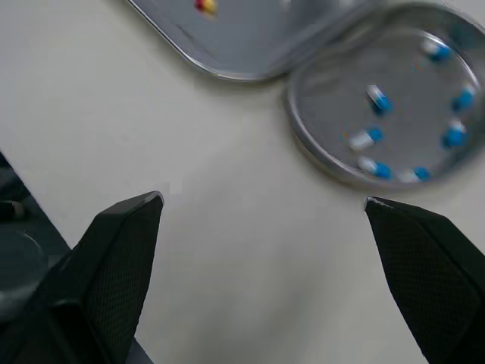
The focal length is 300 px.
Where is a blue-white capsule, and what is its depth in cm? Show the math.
Location: (376, 168)
Edges: (357, 162), (390, 174)
Size in the image = sqrt((390 - 357)**2 + (174 - 162)**2) = 35 px
Real size ~ 2.1 cm
Distance from the camera = focal length * real size / size in the image = 300 * 2.1 / 35 = 18.0 cm
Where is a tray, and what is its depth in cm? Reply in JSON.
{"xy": [329, 109], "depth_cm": 20.8}
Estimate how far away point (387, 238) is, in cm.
8.9
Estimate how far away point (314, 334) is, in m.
0.14
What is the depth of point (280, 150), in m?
0.19
